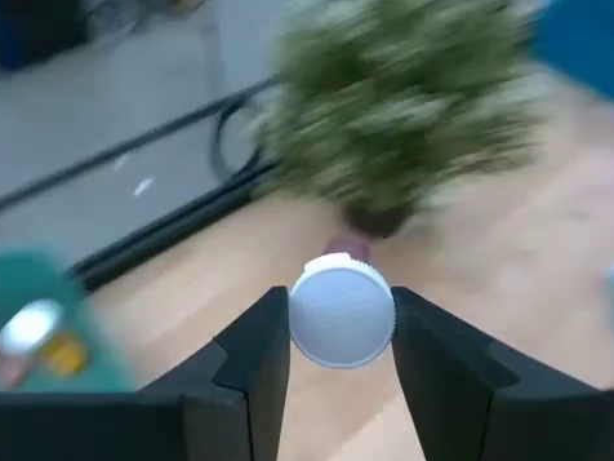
How far is the surface at column 38, row 181 from me, looking through this camera? 154.8 centimeters
Looking at this photo, what's the depth of the surface at column 317, row 311? 9.8 centimeters
At what distance from the camera does the surface at column 387, row 94 appear? 21.7 centimeters
Compare the depth of the surface at column 421, row 181 and the surface at column 592, row 132; which is closer to the camera? The surface at column 421, row 181
Distance of the surface at column 592, row 132 relative to the surface at column 38, row 181? 171.6 centimeters
